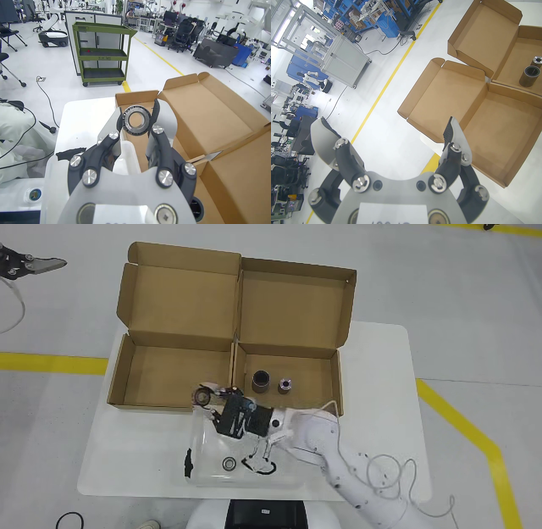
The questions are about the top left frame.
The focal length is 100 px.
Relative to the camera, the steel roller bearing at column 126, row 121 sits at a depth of 11.6 cm.
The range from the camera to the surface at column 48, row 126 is 96.8 cm.
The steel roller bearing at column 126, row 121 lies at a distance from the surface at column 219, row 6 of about 645.4 cm.
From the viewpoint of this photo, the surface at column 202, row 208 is 19.4 cm away.
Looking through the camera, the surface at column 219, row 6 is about 354.0 cm away.
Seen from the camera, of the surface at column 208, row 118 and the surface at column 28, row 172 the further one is the surface at column 28, row 172.
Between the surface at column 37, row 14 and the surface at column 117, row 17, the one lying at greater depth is the surface at column 37, row 14.
